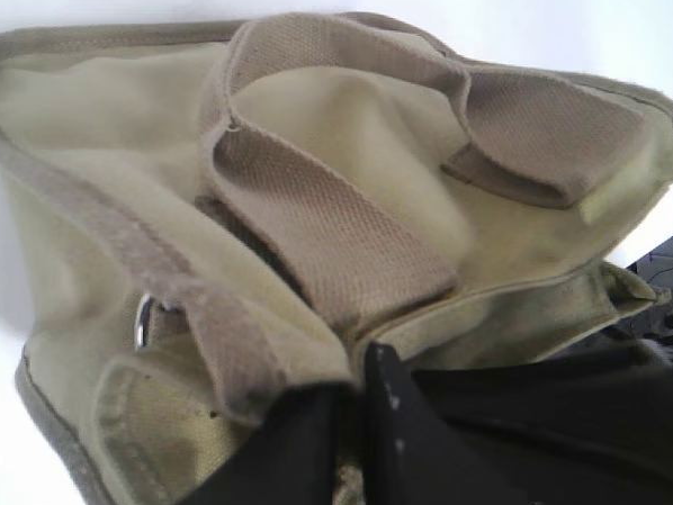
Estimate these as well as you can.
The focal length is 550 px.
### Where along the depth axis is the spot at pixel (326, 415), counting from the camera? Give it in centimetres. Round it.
9 centimetres

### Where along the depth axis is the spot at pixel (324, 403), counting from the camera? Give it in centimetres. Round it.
9 centimetres

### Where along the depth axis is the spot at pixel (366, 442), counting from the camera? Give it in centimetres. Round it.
10 centimetres

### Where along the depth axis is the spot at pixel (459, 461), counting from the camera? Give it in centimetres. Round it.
8 centimetres

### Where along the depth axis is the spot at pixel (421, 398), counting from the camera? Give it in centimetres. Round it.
9 centimetres

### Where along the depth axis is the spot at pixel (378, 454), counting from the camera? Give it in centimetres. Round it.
9 centimetres

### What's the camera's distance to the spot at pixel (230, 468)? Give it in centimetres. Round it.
7 centimetres

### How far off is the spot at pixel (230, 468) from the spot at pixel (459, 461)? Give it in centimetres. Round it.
3 centimetres

